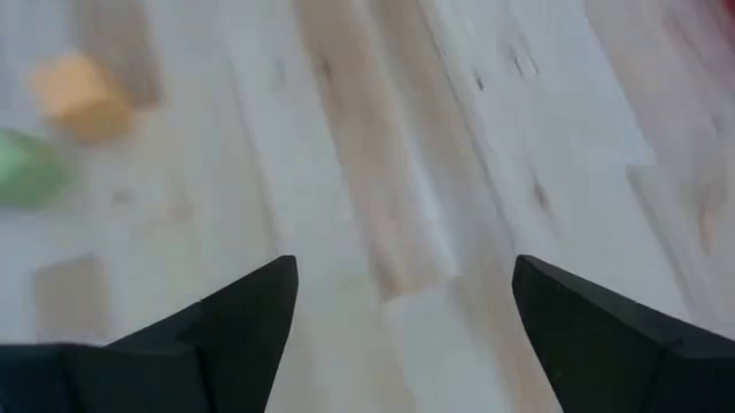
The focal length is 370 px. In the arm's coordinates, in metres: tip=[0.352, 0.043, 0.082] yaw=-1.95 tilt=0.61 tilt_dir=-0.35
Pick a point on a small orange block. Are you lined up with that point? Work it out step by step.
Small orange block: at (83, 101)
Where the gripper would land if lowered straight down: (397, 287)
Gap right in the image ≈ -0.157 m
Gap up in the image ≈ 0.088 m
Image right, in the arm's axes = (cos(yaw), sin(yaw)) = (cos(-1.95), sin(-1.95)) = (-0.370, -0.929)
Image up, in the arm's axes = (-sin(yaw), cos(yaw)) = (0.929, -0.370)
Move = gap right * image right + gap up * image up = -0.157 * (-0.370, -0.929) + 0.088 * (0.929, -0.370) = (0.140, 0.113) m
Goal = tip + move = (0.352, 0.043) + (0.140, 0.113) = (0.492, 0.156) m
Distance to move = sqrt(0.140^2 + 0.113^2) = 0.180 m
Lined up (within 0.02 m)? 0.180 >= 0.02, so no
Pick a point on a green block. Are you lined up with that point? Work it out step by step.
Green block: at (31, 172)
Where the gripper would land if lowered straight down: (397, 287)
Gap right in the image ≈ -0.182 m
Gap up in the image ≈ 0.054 m
Image right, in the arm's axes = (cos(yaw), sin(yaw)) = (cos(-1.95), sin(-1.95)) = (-0.370, -0.929)
Image up, in the arm's axes = (-sin(yaw), cos(yaw)) = (0.929, -0.370)
Move = gap right * image right + gap up * image up = -0.182 * (-0.370, -0.929) + 0.054 * (0.929, -0.370) = (0.118, 0.149) m
Goal = tip + move = (0.352, 0.043) + (0.118, 0.149) = (0.470, 0.192) m
Distance to move = sqrt(0.118^2 + 0.149^2) = 0.190 m
Lined up (within 0.02 m)? 0.190 >= 0.02, so no
